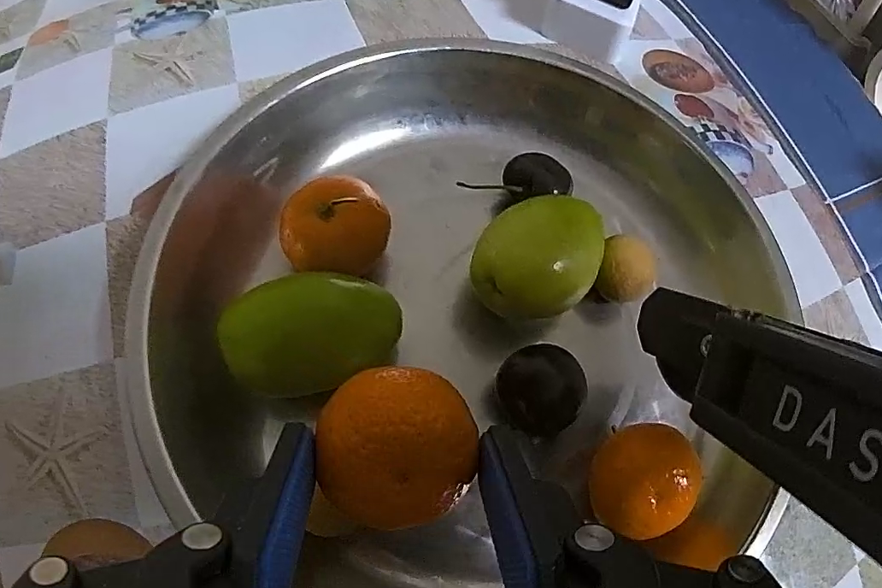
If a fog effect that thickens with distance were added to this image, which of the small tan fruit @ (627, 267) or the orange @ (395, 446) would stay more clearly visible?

the orange

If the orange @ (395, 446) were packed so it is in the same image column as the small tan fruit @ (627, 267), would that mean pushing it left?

no

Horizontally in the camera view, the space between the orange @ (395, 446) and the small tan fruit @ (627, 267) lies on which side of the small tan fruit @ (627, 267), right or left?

left

